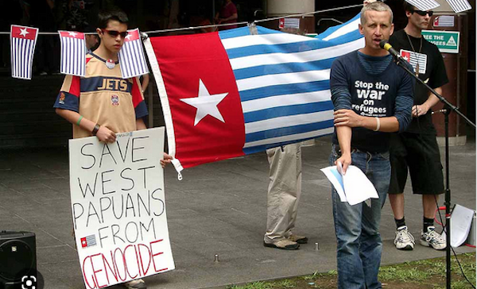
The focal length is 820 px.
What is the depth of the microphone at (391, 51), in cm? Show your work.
Opposite edges: (380, 41), (403, 59)
Actual size across the view: about 18.3 cm
Size in the image = sqrt((403 - 380)^2 + (59 - 41)^2) = 29 px
Distance = focal length * actual size / size in the image = 820 * 18.3 / 29 = 517.4 cm
